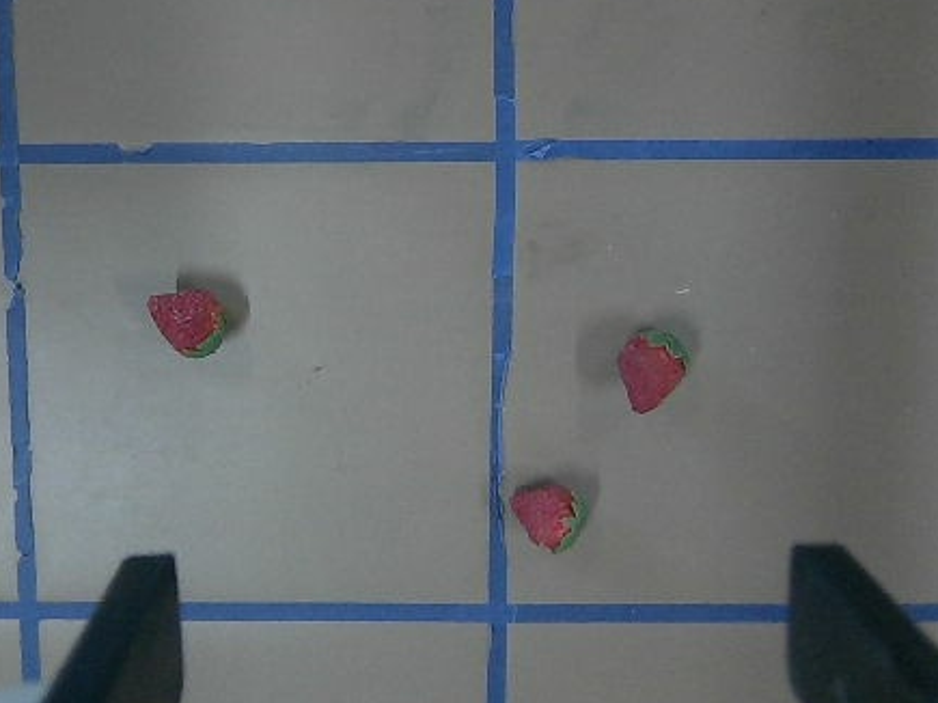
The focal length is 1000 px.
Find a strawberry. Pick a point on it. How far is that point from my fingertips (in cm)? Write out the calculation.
Where the fingertips would meet: pixel (478, 573), depth ≈ 16.0 cm
Strawberry: pixel (190, 318), depth ≈ 47.4 cm
Ahead = object depth − fingertip depth = 47.4 − 16.0 = 31.4 cm
Right of the fingertips ≈ -11.2 cm
Down from the fingertips ≈ -0.8 cm
Distance = √(ahead² + right² + down²) = √(31.4² + (-11.2)² + (-0.8)²) = 33.3 cm
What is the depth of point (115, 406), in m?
0.507
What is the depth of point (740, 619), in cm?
51.6
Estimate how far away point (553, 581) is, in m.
0.515
